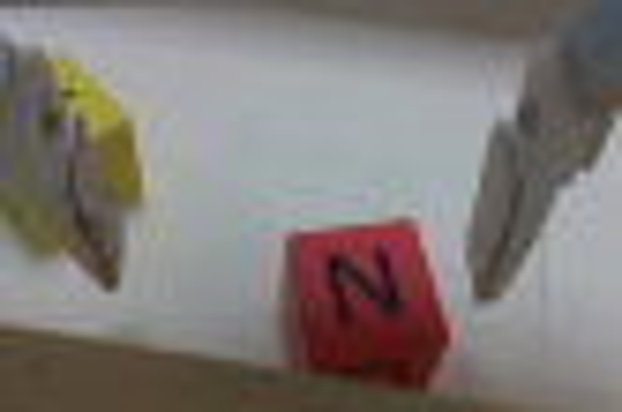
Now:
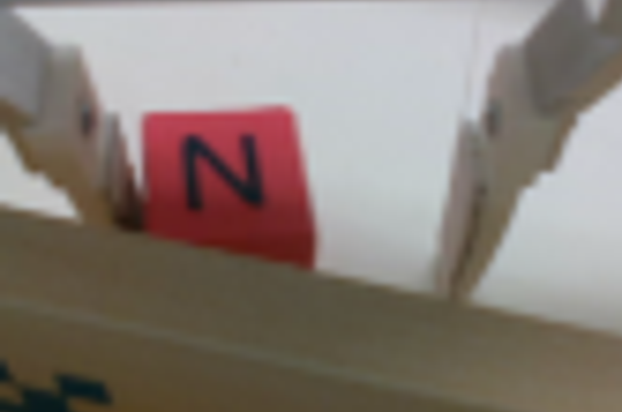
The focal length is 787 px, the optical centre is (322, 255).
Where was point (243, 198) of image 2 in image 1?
[384, 309]
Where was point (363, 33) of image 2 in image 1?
[438, 118]
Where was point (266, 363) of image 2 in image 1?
out of view
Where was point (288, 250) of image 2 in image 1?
[426, 351]
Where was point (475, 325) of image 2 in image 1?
out of view
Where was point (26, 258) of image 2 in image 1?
[272, 411]
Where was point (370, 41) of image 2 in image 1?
[445, 125]
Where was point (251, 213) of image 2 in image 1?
[393, 322]
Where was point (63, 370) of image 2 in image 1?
out of view
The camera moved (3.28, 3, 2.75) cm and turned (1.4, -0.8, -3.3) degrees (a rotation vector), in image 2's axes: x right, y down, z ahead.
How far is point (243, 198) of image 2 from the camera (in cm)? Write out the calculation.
Same point in image 1: (384, 309)
Lens distortion: small
Without the rotation = (384, 309) rotated by (-1.4, 0.8, 3.3) degrees = (391, 332)
Shift in x = 391 - 243 = 148 px
Pixels from centre = 391 - 322 = 69 px
Depth = (focal length × move right - pixels from centre × move ahead) / shift = (787 × 3.28 - 69 × 2.75) / 148 = (2581.36 - 189.75) / 148 = 2391.61 / 148 = 16.2 cm
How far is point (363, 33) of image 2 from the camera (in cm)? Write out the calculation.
Same point in image 1: (438, 118)
Lens distortion: small
Without the rotation = (438, 118) rotated by (-1.4, 0.8, 3.3) degrees = (456, 145)
Shift in y = 145 - 33 = 112 px
Pixels from centre = 145 - 255 = -110 px
Depth = (focal length × move down - pixels from centre × move ahead) / shift = (787 × 3 - (-110) × 2.75) / 112 = (2361 - (-302.5)) / 112 = 2663.5 / 112 = 23.8 cm
